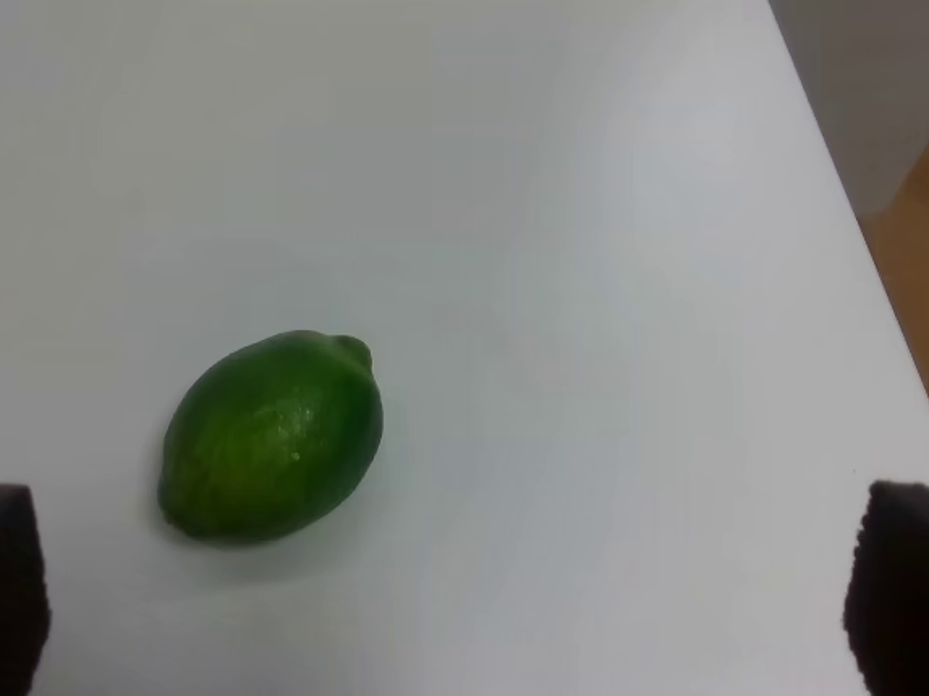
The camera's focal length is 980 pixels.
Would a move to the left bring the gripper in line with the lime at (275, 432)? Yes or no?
yes
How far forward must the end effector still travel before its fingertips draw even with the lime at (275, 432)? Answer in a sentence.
The forward offset of the lime at (275, 432) from the gripper's fingertips along the tool axis is 0.195 metres.
